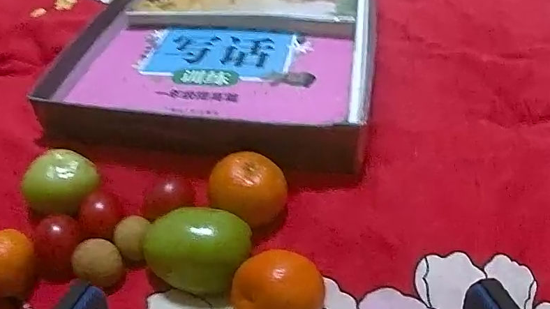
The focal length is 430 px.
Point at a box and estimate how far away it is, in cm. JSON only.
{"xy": [267, 61], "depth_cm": 31.9}
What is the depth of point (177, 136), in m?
0.249
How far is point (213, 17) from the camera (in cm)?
34.7
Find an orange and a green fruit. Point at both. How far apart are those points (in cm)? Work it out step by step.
Orange: at (276, 287), depth ≈ 17.4 cm
Green fruit: at (197, 246), depth ≈ 19.3 cm
Difference in the image plane ≈ 3.9 cm
Depth difference = 19.3 - 17.4 = 1.9 cm
Total distance = √(difference in the image plane² + depth difference²) = √(3.9² + 1.9²) = 4.3 cm
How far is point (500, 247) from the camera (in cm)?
19.9
